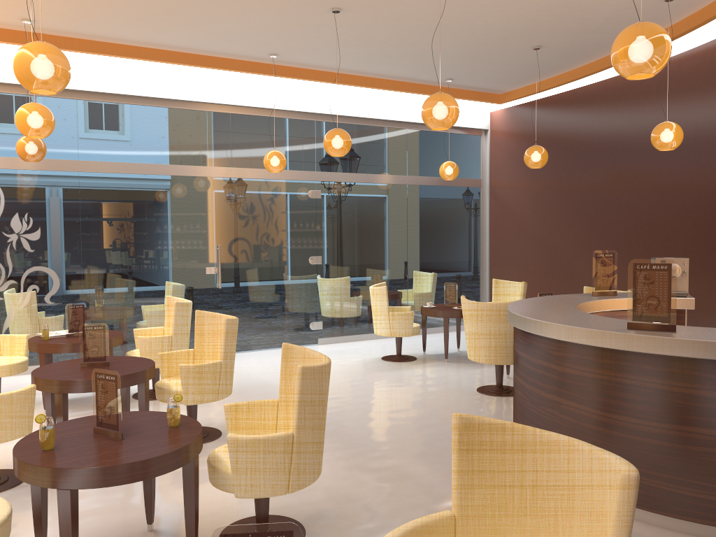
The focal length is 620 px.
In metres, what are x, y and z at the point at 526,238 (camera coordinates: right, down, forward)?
(2.76, -0.49, 10.12)

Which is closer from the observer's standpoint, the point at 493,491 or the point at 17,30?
the point at 493,491

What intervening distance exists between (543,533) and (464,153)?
9137 mm

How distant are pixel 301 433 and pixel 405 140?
300 inches

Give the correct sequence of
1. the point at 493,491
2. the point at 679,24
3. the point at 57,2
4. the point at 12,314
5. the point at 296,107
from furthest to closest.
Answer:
the point at 296,107 > the point at 12,314 > the point at 679,24 > the point at 57,2 > the point at 493,491

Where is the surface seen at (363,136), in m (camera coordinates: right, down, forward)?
(0.09, -2.07, 9.73)

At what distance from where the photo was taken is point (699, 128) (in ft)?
23.3

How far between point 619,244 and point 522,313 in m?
4.71

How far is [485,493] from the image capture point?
220 cm

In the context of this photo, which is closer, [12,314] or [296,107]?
[12,314]

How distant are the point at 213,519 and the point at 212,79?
21.0 ft

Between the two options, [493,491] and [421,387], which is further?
[421,387]

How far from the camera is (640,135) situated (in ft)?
26.3

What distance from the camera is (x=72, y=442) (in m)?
2.99

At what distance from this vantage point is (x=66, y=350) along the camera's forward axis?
5.82 meters

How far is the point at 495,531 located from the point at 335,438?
303 centimetres

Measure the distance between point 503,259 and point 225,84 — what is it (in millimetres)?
5359

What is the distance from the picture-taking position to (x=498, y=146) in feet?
35.0

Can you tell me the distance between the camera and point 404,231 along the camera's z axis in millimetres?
10164

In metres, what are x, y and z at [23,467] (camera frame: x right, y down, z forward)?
(-1.48, 0.88, 2.74)

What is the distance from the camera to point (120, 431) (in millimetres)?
3025

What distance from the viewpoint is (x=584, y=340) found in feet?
12.2

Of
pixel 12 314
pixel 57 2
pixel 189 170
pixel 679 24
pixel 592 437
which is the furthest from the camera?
pixel 189 170
